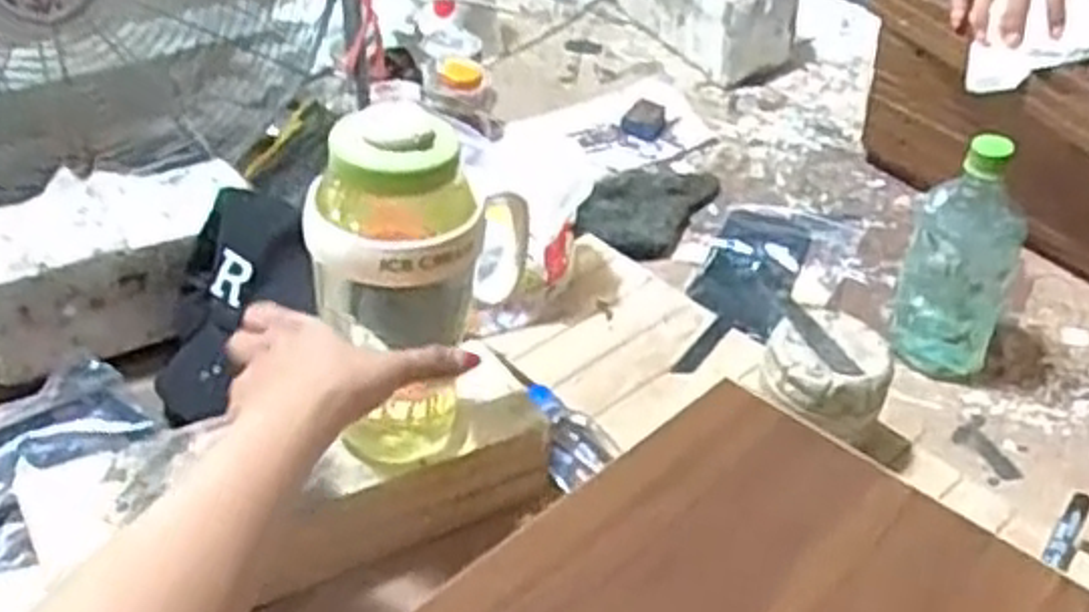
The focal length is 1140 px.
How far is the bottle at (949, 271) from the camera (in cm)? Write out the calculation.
Edge pixels: (997, 133), (929, 377)
Actual span: about 20.2 cm
Span in the image = sqrt((997 - 929)^2 + (377 - 133)^2) = 253 px
Distance from the camera = focal length * actual span / span in the image = 1140 * 20.2 / 253 = 91.0 cm
